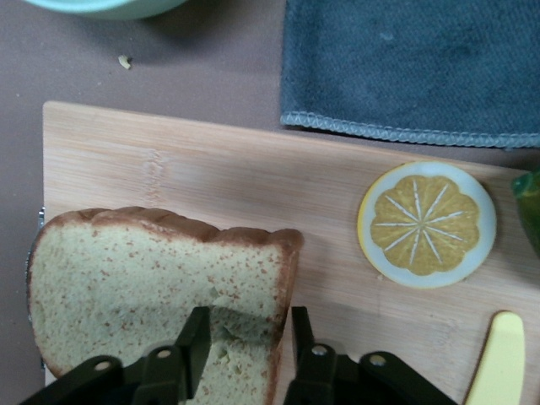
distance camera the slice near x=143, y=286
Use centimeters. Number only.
16.3
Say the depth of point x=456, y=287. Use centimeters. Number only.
15.3
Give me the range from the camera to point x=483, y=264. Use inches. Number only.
5.8
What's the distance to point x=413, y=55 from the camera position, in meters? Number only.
0.145
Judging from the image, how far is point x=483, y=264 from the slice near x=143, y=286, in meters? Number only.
0.162
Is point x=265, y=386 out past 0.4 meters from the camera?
no
